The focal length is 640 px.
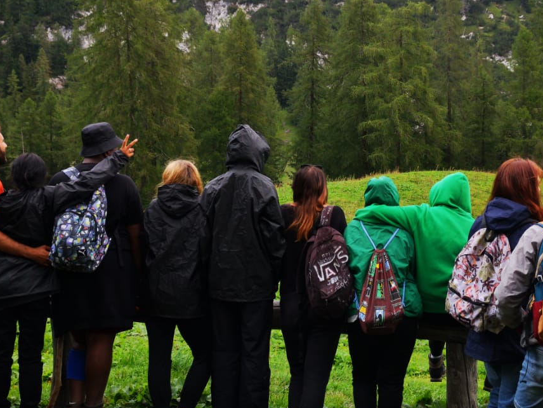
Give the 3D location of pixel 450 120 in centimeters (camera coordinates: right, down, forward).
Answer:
(1402, -653, 4890)

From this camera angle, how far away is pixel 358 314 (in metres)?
5.04

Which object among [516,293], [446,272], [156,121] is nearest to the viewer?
[516,293]

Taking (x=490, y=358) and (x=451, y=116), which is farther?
(x=451, y=116)

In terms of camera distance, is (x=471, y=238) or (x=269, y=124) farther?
(x=269, y=124)

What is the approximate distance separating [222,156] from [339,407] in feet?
135

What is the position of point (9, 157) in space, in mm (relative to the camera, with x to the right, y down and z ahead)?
(-28715, -5245, 73567)

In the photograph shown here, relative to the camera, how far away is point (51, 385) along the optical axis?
6.61 metres

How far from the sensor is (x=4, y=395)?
5.96 meters

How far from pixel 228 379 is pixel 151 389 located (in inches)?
30.6

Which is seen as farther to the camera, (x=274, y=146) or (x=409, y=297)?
(x=274, y=146)

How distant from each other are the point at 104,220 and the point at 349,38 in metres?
40.3

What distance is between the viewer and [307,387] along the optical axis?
17.7ft

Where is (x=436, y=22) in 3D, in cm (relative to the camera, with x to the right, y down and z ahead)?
(1511, -1657, 5692)

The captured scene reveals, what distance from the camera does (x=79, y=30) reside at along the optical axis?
41.2m

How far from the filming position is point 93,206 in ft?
18.1

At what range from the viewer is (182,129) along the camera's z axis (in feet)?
128

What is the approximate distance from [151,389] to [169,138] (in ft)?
110

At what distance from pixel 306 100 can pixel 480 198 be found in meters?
26.9

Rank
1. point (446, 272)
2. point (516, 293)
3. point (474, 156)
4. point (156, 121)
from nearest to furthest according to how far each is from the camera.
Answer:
point (516, 293)
point (446, 272)
point (156, 121)
point (474, 156)

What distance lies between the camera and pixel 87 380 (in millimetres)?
5917

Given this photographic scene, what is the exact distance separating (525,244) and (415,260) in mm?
1150

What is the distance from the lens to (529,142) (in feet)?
142
